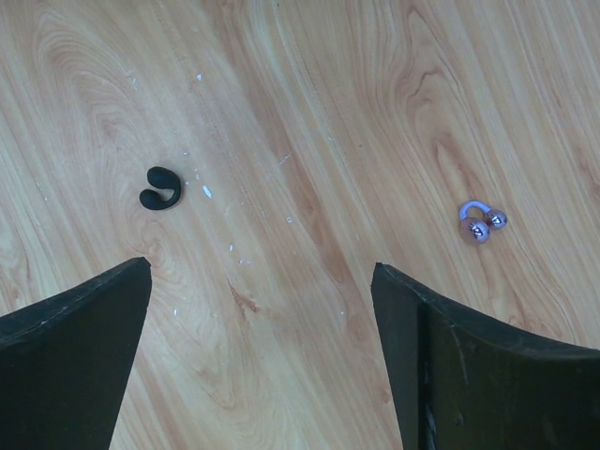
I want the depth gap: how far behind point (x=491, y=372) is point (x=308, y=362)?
It's 194 millimetres farther away.

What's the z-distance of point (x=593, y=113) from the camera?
About 268 millimetres from the camera.

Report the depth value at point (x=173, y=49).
Its depth is about 240 millimetres.

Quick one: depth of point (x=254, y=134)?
It's roughly 249 millimetres from the lens.

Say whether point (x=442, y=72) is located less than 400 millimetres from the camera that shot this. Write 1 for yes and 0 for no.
1

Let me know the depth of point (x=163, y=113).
That's 242 millimetres.

